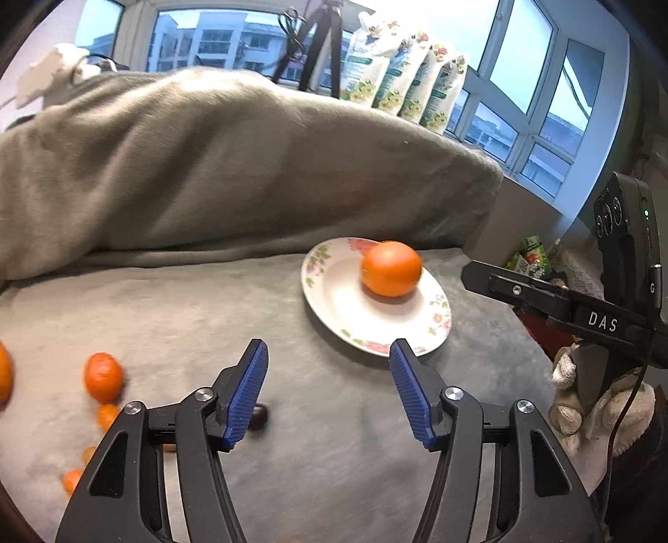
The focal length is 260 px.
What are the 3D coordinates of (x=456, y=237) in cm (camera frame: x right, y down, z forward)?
(24.3, -7.6, 44.5)

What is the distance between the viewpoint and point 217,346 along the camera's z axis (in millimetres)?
207

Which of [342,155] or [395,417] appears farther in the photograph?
[342,155]

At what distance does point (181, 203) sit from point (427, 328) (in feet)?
0.967

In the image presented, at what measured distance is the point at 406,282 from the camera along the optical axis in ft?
0.895

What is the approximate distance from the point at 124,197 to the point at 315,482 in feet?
0.965

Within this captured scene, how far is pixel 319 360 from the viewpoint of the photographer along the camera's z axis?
22.7 centimetres

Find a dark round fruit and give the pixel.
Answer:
(259, 413)

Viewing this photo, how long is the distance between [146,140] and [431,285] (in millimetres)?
358

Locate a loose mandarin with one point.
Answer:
[103,376]

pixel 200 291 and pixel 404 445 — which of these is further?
pixel 200 291

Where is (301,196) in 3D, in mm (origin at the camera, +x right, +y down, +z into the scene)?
(-31, -90, 278)

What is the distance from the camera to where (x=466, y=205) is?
395mm

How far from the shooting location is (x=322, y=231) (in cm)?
33.9

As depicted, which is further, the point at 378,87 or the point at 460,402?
the point at 378,87

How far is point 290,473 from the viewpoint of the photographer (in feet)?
0.477

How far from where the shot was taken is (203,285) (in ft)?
0.823

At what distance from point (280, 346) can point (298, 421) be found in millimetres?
73

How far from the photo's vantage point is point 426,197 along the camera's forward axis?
0.353 metres

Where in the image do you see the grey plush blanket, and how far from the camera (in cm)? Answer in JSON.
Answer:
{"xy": [342, 451], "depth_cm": 16.7}
